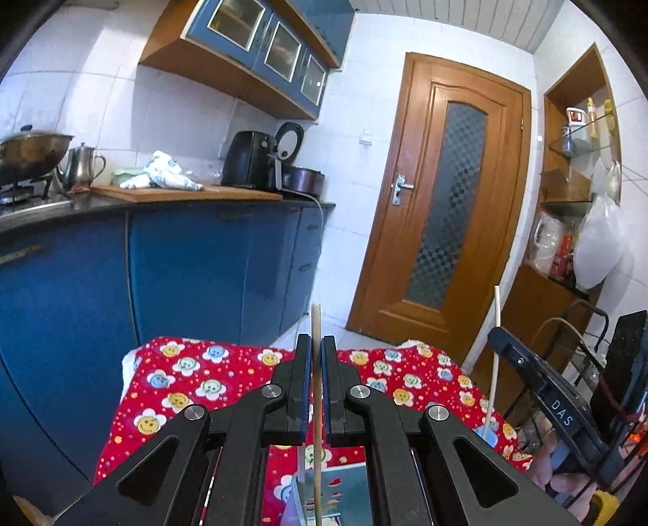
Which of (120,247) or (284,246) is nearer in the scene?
(120,247)

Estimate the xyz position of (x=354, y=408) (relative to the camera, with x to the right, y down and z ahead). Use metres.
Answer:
(0.012, 0.044, 0.075)

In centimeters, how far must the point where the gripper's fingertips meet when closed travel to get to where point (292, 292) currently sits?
127.6

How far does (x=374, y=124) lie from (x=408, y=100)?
0.276 meters

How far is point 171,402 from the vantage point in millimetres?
243

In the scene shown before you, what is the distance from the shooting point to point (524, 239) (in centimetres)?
107.1

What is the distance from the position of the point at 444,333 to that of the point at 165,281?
59.59 inches

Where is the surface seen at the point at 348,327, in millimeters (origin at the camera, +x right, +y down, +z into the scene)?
(202, 340, 1666)

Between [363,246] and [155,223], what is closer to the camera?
[155,223]

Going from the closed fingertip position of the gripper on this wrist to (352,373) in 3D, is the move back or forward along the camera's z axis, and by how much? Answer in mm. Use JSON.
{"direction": "back", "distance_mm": 38}

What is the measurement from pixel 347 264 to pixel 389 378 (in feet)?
3.990

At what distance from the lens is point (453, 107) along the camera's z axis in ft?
3.500

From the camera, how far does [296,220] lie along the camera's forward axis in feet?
3.775

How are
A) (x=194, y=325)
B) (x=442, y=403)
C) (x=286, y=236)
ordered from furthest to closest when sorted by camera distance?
(x=286, y=236), (x=194, y=325), (x=442, y=403)

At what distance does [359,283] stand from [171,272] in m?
1.172

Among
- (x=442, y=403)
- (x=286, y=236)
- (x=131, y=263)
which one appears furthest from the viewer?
(x=286, y=236)

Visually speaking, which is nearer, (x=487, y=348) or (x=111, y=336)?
(x=111, y=336)

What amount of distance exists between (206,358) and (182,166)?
1009 millimetres

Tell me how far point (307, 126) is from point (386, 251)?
3.145ft

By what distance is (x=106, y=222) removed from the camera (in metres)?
0.352

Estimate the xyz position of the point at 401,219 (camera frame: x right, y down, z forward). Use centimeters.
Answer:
(47.9, -33.4, 136.5)

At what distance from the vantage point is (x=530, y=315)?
872 mm

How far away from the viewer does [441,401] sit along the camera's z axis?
1.122 ft

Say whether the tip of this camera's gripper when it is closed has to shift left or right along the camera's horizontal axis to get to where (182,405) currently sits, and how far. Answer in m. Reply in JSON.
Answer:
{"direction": "left", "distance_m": 0.169}

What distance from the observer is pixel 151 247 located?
48.2 cm

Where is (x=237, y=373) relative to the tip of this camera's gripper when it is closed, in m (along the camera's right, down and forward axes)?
(-0.118, 0.105, 0.202)

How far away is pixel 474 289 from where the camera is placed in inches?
51.41
